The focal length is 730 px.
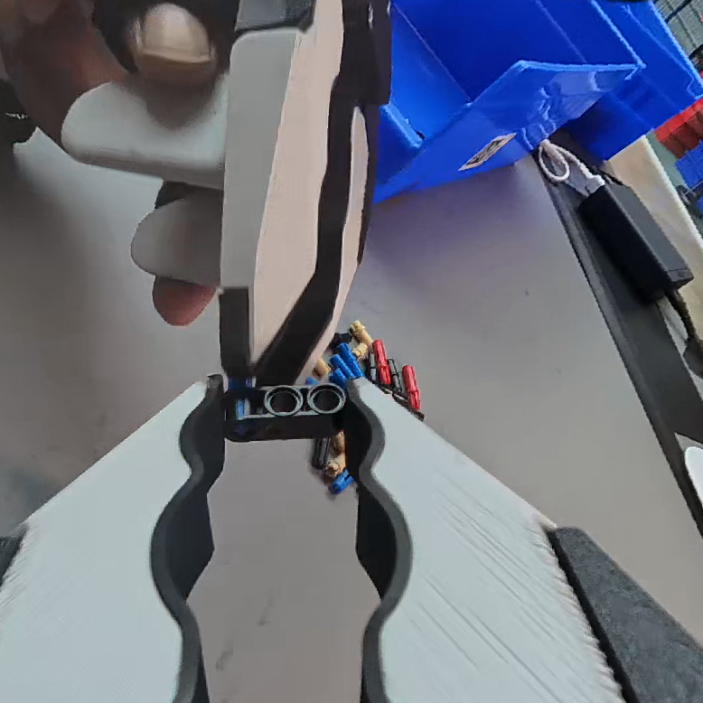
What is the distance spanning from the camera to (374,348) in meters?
0.324

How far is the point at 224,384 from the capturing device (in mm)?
142

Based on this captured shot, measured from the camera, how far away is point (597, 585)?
3.40 inches

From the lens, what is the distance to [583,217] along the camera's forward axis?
0.656 meters

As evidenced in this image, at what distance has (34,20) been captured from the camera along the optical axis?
193mm

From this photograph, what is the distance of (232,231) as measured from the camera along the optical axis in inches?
5.47

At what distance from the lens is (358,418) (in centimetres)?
12.6
